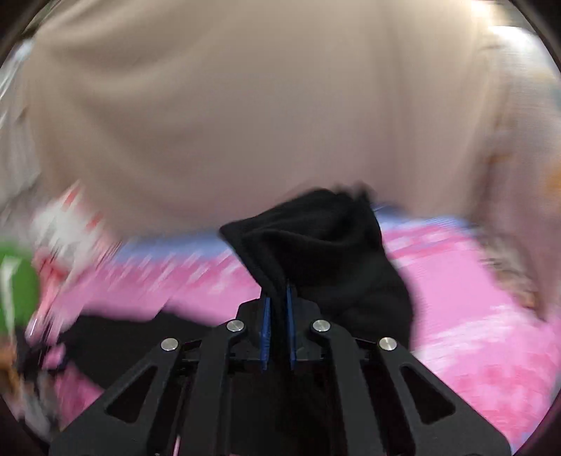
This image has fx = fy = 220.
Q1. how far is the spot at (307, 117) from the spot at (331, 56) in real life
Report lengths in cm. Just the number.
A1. 13.6

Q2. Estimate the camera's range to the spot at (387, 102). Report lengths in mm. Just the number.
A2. 338

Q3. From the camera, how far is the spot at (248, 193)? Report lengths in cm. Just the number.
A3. 48.0

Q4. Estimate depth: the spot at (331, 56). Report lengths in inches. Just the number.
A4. 11.6

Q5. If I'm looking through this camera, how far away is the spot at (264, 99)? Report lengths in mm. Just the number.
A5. 345

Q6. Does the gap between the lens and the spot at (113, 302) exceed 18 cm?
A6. Yes

